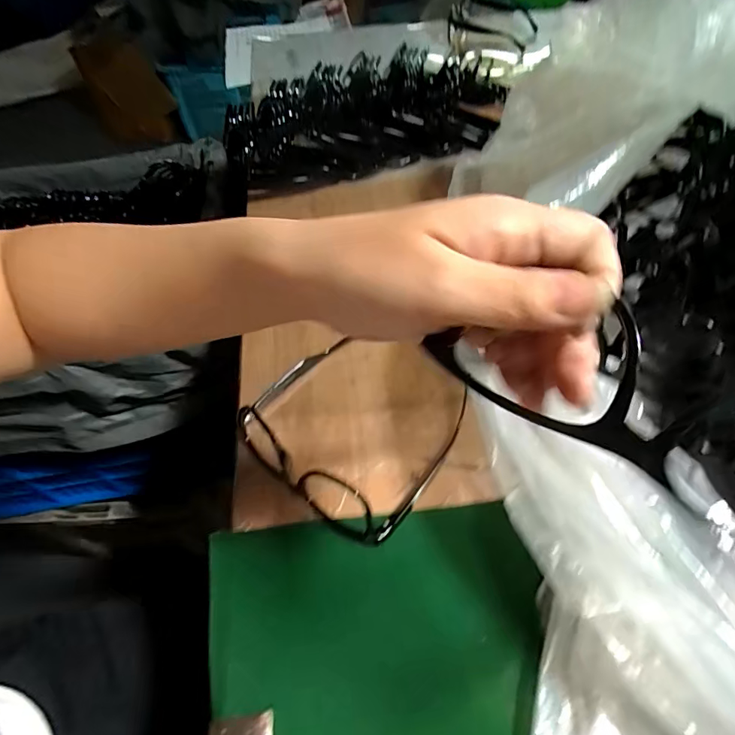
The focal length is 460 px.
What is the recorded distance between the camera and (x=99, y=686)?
1.099 ft

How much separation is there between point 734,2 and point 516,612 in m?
0.431

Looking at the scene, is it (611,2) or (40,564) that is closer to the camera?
(611,2)

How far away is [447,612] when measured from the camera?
29.8cm

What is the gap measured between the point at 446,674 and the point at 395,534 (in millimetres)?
85

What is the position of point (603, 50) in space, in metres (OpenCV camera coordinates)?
(0.193, -0.258, 0.379)

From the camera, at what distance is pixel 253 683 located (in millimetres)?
280

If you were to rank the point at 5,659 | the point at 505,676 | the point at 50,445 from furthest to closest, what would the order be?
the point at 50,445 > the point at 5,659 > the point at 505,676

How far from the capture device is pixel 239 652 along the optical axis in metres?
0.287

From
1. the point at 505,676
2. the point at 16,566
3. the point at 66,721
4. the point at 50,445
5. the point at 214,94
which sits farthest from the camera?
the point at 214,94

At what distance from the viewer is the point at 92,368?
21.69 inches

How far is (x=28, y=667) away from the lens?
1.101ft

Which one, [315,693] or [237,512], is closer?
[315,693]

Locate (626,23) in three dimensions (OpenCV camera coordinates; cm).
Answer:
(21.3, -28.3, 38.2)

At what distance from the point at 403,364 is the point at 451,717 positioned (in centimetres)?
24.6

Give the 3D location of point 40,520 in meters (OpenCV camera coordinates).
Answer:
(-0.571, 0.268, 0.813)

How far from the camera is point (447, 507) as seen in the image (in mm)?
334

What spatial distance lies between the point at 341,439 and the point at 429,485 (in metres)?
0.078

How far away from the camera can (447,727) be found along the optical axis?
0.866 feet

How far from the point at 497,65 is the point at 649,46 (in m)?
0.385

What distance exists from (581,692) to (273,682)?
0.177 m

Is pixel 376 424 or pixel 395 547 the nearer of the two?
pixel 395 547

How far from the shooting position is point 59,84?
183.3 centimetres
